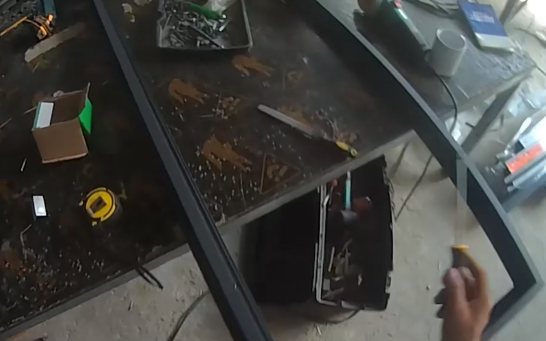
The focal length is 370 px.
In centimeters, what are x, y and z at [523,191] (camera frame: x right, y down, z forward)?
(117.1, 5.8, 143.1)

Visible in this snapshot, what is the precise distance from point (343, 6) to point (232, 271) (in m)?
0.793

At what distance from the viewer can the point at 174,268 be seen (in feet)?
4.295

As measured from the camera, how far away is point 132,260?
60.9cm

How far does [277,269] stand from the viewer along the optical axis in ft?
4.209

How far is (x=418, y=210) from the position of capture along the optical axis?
1469 millimetres

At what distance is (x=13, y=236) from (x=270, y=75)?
0.665m

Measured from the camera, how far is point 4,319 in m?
0.531

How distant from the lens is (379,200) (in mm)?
1313

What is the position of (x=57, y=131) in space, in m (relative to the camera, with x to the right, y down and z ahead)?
(-0.447, -0.094, 0.682)

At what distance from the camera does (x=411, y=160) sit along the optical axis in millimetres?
1578

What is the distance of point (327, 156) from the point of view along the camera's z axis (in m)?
0.721

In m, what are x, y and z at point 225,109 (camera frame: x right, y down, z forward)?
(-0.100, -0.131, 0.779)

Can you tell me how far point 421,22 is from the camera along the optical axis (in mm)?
962
